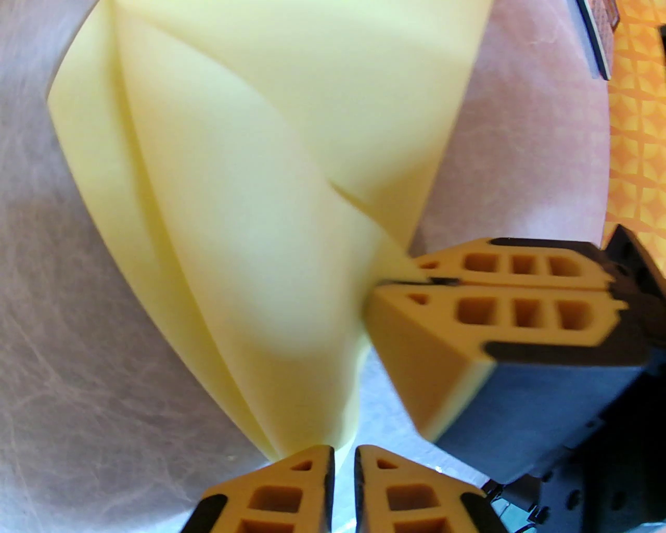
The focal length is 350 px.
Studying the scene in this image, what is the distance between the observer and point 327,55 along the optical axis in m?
0.07

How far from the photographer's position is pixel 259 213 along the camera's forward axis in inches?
2.51

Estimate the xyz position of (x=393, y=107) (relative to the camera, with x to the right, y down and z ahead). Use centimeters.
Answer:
(1.6, -4.6, 8.5)

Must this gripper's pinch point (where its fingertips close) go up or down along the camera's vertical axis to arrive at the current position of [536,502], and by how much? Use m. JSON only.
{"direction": "down", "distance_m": 0.219}

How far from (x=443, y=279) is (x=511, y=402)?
0.115 feet

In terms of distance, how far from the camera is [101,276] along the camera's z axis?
0.173 ft

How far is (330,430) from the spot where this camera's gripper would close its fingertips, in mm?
8

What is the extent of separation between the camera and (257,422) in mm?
84

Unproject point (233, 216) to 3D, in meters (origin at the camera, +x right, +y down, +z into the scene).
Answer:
(-0.018, -0.011, 0.062)

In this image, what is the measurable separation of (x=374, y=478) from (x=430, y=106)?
10.3 centimetres

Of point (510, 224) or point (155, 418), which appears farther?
point (510, 224)

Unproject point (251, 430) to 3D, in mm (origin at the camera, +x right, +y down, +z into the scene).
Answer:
(-22, 39, 84)

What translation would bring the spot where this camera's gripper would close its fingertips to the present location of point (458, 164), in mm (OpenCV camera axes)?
(48, -85, 18)

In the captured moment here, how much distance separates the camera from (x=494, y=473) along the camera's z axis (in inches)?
3.17

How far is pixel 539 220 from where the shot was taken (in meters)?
0.18

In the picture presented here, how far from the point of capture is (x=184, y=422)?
71 mm

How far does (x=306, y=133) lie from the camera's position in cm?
7.1

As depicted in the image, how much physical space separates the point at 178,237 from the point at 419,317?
0.05 m

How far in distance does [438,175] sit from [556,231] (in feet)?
0.53

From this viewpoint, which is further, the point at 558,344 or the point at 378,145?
the point at 378,145

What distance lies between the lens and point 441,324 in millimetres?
71

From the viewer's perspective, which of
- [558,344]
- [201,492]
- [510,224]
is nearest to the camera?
[558,344]

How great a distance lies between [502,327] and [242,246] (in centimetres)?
5.4

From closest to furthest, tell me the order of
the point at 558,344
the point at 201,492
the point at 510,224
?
1. the point at 558,344
2. the point at 201,492
3. the point at 510,224

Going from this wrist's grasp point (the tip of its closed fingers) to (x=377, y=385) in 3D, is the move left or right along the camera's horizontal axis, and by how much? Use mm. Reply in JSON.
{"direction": "right", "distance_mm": 20}
